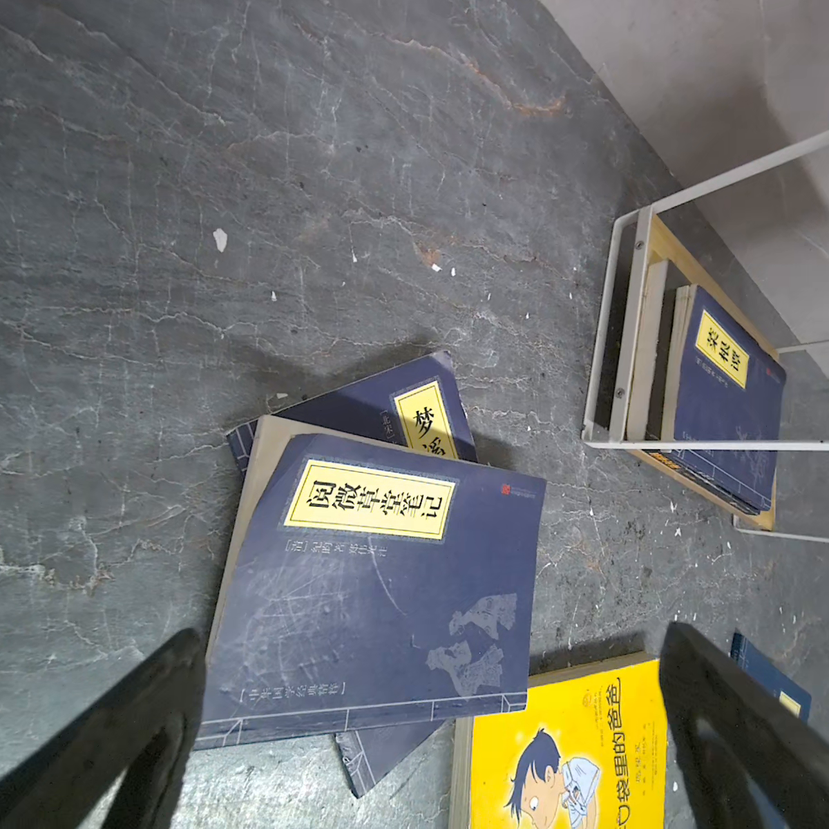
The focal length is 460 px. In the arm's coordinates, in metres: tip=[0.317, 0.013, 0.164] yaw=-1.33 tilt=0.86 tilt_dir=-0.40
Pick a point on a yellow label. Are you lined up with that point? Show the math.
Yellow label: at (356, 499)
Spot straight below the gripper: (256, 571)
Error right in the image ≈ 0.043 m
Error up in the image ≈ 0.028 m
Image right, in the arm's axes = (cos(yaw), sin(yaw)) = (cos(-1.33), sin(-1.33)) = (0.238, -0.971)
Image up, in the arm's axes = (-sin(yaw), cos(yaw)) = (0.971, 0.238)
Move = error right × image right + error up × image up = 0.043 × (0.238, -0.971) + 0.028 × (0.971, 0.238) = (0.037, -0.035) m
New position = tip + move = (0.317, 0.013) + (0.037, -0.035) = (0.354, -0.022) m
Length of the move = √(0.037² + (-0.035)²) = 0.051 m
Lined up (within 0.02 m)? 0.051 ≥ 0.02, so no
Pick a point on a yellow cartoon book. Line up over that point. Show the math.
Yellow cartoon book: at (563, 764)
Spot straight below the gripper: (256, 571)
Error right in the image ≈ 0.211 m
Error up in the image ≈ -0.137 m
Image right, in the arm's axes = (cos(yaw), sin(yaw)) = (cos(-1.33), sin(-1.33)) = (0.238, -0.971)
Image up, in the arm's axes = (-sin(yaw), cos(yaw)) = (0.971, 0.238)
Move = error right × image right + error up × image up = 0.211 × (0.238, -0.971) + (-0.137) × (0.971, 0.238) = (-0.083, -0.237) m
New position = tip + move = (0.317, 0.013) + (-0.083, -0.237) = (0.234, -0.224) m
Length of the move = √((-0.083)² + (-0.237)²) = 0.251 m
Lined up before the move (within 0.02 m)? 0.251 ≥ 0.02, so no
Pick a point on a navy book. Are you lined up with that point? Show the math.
Navy book: at (374, 606)
Spot straight below the gripper: (256, 571)
Error right in the image ≈ 0.062 m
Error up in the image ≈ -0.024 m
Image right, in the arm's axes = (cos(yaw), sin(yaw)) = (cos(-1.33), sin(-1.33)) = (0.238, -0.971)
Image up, in the arm's axes = (-sin(yaw), cos(yaw)) = (0.971, 0.238)
Move = error right × image right + error up × image up = 0.062 × (0.238, -0.971) + (-0.024) × (0.971, 0.238) = (-0.009, -0.066) m
New position = tip + move = (0.317, 0.013) + (-0.009, -0.066) = (0.308, -0.053) m
Length of the move = √((-0.009)² + (-0.066)²) = 0.067 m
Lined up (within 0.02 m)? 0.067 ≥ 0.02, so no
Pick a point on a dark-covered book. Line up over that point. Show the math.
Dark-covered book: at (724, 378)
Spot straight below the gripper: (256, 571)
Error right in the image ≈ 0.365 m
Error up in the image ≈ 0.116 m
Image right, in the arm's axes = (cos(yaw), sin(yaw)) = (cos(-1.33), sin(-1.33)) = (0.238, -0.971)
Image up, in the arm's axes = (-sin(yaw), cos(yaw)) = (0.971, 0.238)
Move = error right × image right + error up × image up = 0.365 × (0.238, -0.971) + 0.116 × (0.971, 0.238) = (0.200, -0.327) m
New position = tip + move = (0.317, 0.013) + (0.200, -0.327) = (0.517, -0.314) m
Length of the move = √(0.200² + (-0.327)²) = 0.383 m
Lined up before the move (within 0.02 m)? 0.383 ≥ 0.02, so no
